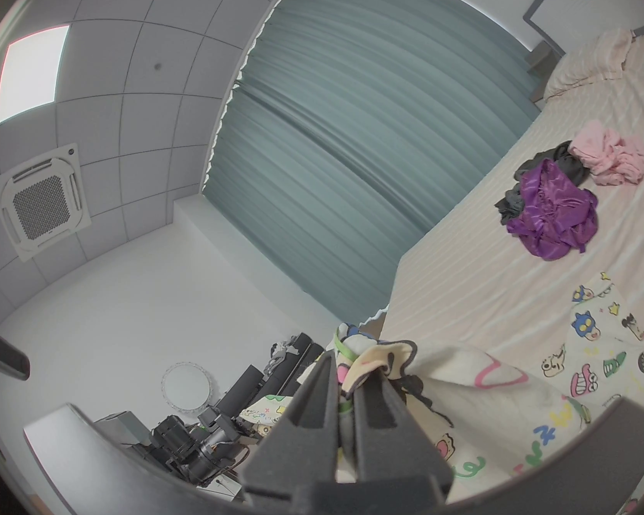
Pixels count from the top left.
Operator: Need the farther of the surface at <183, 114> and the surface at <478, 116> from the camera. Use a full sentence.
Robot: In terms of distance to the camera, between the surface at <183, 114> and the surface at <478, 116> the larger belongs to the surface at <183, 114>.
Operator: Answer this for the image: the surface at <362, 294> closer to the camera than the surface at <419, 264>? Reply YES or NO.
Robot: NO
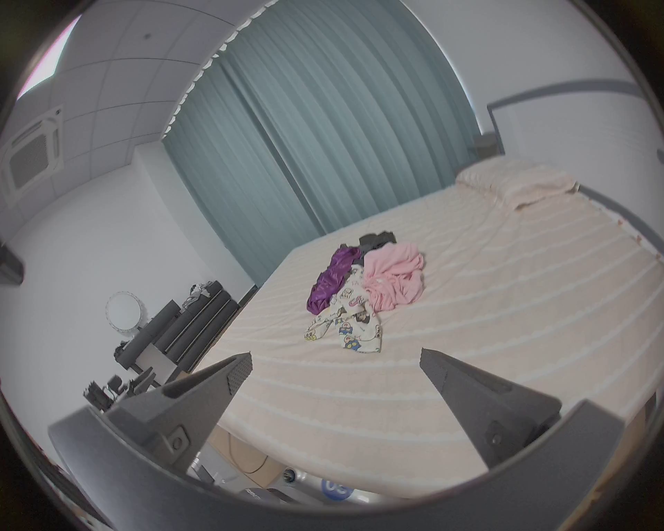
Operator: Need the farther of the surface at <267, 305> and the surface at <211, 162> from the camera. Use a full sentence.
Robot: In terms of distance to the camera, between the surface at <267, 305> and the surface at <211, 162> the larger belongs to the surface at <211, 162>.
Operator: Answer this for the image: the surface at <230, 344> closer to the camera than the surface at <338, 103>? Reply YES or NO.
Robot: YES
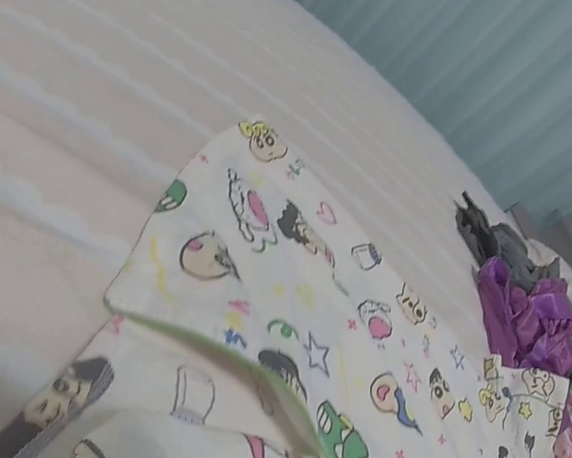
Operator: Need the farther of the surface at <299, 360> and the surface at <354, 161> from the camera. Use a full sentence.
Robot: In terms of distance to the camera, between the surface at <299, 360> and the surface at <354, 161> the larger belongs to the surface at <354, 161>.
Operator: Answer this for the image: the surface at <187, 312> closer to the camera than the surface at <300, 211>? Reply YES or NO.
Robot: YES
